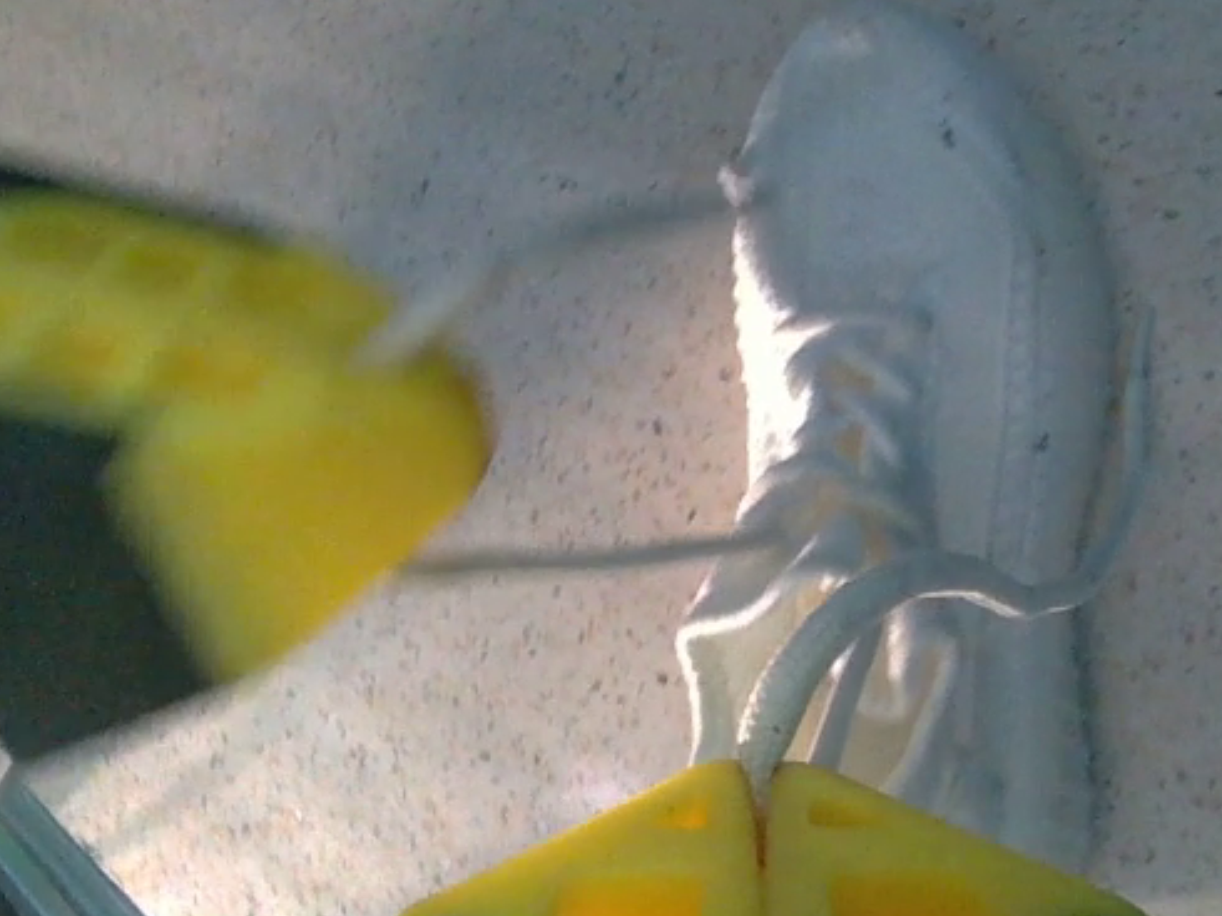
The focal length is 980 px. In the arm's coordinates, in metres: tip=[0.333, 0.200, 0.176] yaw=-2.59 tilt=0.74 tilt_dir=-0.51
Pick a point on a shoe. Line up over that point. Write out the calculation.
Shoe: pixel (927, 322)
Spot straight below the gripper: (1011, 704)
Offset right in the picture ≈ -0.014 m
Offset up in the picture ≈ 0.087 m
Picture right, in the arm's axes = (cos(yaw), sin(yaw)) = (cos(-2.59), sin(-2.59)) = (-0.852, -0.524)
Picture up, in the arm's axes = (-sin(yaw), cos(yaw)) = (0.524, -0.852)
Move = offset right × picture right + offset up × picture up = -0.014 × (-0.852, -0.524) + 0.087 × (0.524, -0.852) = (0.058, -0.067) m
New position = tip + move = (0.333, 0.200) + (0.058, -0.067) = (0.391, 0.133) m
Length of the move = √(0.058² + (-0.067)²) = 0.089 m
Already lined up (within 0.02 m)? 0.089 ≥ 0.02, so no
